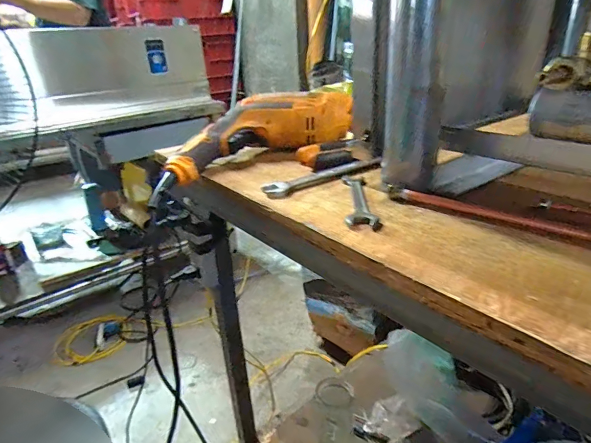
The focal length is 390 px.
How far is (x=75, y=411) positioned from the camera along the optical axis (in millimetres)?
1134

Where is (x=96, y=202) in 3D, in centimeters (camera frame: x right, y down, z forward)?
(-89.9, -8.5, 178.6)

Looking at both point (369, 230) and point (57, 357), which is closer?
point (369, 230)

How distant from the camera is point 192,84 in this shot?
1591 millimetres

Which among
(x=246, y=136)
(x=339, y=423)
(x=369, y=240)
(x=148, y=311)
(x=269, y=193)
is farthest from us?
(x=148, y=311)

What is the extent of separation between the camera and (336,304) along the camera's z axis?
1.188 m

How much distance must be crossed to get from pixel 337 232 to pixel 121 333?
4.399 ft

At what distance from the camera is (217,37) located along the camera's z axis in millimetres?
2494

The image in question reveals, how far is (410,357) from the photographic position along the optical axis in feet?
2.450

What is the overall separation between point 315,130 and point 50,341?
1.316 meters

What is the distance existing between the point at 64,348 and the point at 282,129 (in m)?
1.243

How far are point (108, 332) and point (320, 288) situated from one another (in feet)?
2.600

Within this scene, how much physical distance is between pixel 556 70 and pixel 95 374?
1.421 metres

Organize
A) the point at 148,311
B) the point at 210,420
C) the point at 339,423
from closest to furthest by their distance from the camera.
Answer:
1. the point at 339,423
2. the point at 210,420
3. the point at 148,311

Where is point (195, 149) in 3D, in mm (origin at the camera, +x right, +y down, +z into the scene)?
(-117, -85, 462)

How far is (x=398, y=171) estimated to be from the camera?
0.371 meters

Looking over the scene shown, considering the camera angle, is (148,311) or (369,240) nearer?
(369,240)

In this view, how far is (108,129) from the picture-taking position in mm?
1295

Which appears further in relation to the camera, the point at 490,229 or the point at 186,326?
the point at 186,326

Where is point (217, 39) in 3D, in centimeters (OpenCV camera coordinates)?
(-49.4, -115.4, 250.1)

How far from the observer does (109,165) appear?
1419 millimetres

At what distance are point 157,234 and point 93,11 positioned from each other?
1132mm

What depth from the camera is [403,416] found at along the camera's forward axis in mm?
737
